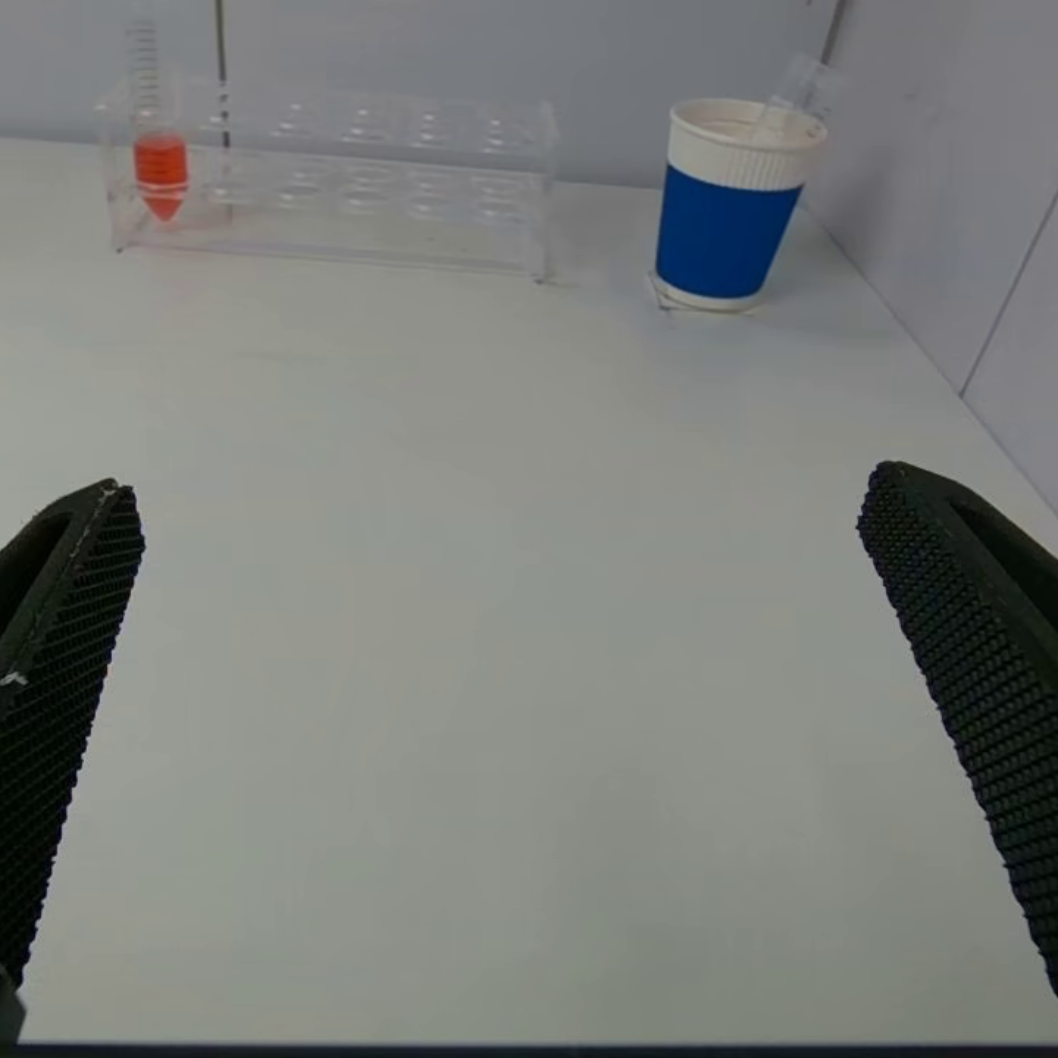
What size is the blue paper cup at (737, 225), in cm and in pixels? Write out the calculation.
Real size: about 11.0 cm
Edge pixels: (729, 310), (750, 102)
Size in pixels = sqrt((750 - 729)^2 + (310 - 102)^2) = 209 px
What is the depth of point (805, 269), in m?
0.569
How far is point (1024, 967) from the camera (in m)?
0.229
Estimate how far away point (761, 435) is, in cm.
41.6
